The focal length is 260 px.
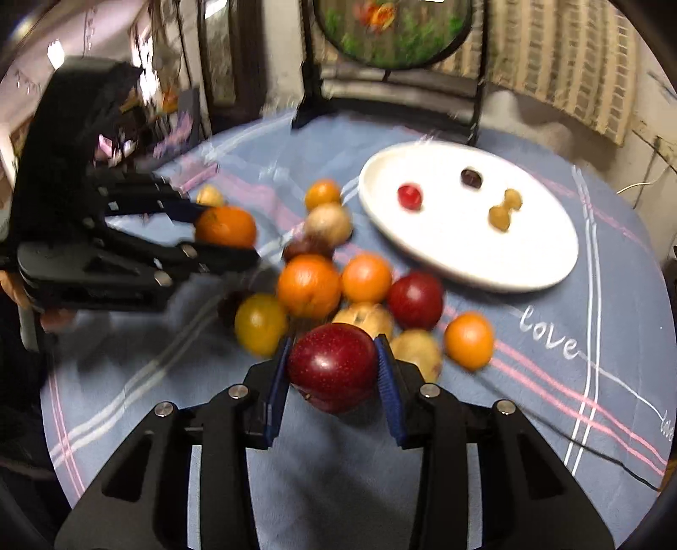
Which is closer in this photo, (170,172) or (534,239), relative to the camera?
(534,239)

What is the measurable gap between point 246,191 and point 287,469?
310 mm

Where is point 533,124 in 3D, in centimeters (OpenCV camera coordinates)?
(74.9, -56.9, 63.6)

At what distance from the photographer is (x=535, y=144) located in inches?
15.22

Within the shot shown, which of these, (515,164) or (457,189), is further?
(515,164)

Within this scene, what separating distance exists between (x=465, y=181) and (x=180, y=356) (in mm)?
358

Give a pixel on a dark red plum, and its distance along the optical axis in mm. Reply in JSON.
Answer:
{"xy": [333, 367], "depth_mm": 90}

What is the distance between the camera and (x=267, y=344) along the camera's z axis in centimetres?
16.0

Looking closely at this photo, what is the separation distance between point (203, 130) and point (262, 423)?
2.316 m

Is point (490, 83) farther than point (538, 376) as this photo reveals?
Yes

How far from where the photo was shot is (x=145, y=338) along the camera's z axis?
187mm

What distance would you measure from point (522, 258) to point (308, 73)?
20.22 inches

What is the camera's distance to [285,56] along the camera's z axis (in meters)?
1.093

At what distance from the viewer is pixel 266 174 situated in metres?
0.320

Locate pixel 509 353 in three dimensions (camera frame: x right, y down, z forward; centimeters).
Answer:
(13.0, 5.8, 15.6)

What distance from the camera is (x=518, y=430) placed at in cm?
5.1

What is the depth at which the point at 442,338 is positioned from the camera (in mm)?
174

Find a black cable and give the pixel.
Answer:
(622, 464)

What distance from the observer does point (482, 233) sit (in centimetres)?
23.5
